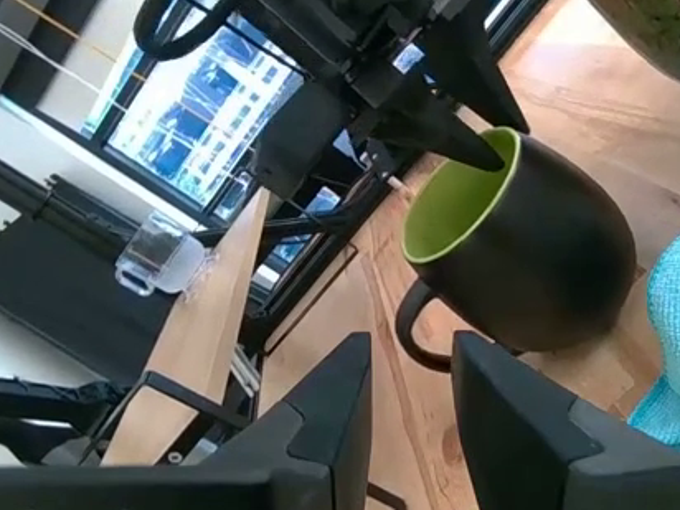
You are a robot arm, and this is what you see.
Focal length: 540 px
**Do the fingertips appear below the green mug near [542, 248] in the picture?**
yes

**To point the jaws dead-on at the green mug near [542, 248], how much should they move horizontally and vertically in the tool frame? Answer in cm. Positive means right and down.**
7.2, 2.8

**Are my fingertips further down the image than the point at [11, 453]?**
no

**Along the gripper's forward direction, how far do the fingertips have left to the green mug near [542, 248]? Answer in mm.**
146

